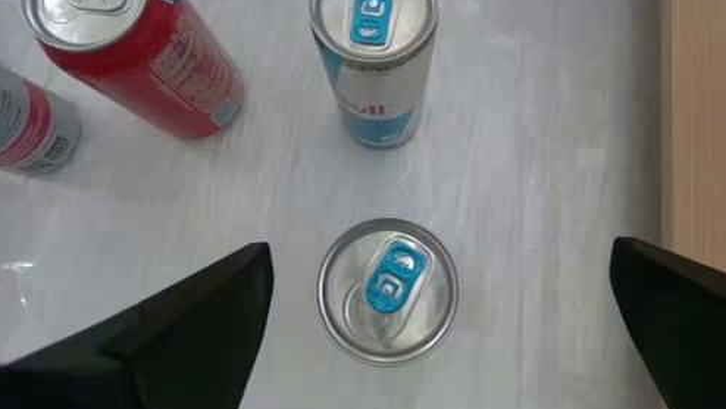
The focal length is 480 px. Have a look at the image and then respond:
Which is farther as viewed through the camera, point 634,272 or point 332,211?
point 332,211

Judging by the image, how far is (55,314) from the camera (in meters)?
0.32

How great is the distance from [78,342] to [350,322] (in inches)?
4.55

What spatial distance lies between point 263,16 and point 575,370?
0.31m

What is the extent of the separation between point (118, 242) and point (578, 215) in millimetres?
301

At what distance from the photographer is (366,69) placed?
0.624 ft

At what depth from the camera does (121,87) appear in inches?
9.04

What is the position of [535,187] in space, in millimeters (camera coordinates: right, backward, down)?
(115, -309, -11)

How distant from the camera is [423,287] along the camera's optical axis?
17.2 centimetres

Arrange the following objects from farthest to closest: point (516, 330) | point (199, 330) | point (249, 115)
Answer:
point (249, 115) → point (516, 330) → point (199, 330)

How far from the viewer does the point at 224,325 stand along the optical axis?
0.280ft

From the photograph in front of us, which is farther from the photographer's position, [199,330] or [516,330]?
[516,330]

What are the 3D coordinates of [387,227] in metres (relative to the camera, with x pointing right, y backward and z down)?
(0.009, -0.179, 0.008)

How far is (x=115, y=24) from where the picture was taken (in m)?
0.21

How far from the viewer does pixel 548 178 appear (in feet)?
1.01

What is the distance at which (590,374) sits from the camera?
0.949 feet

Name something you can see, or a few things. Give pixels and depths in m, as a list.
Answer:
- slim silver can [385, 290]: 0.171 m

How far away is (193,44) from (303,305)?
16.4cm
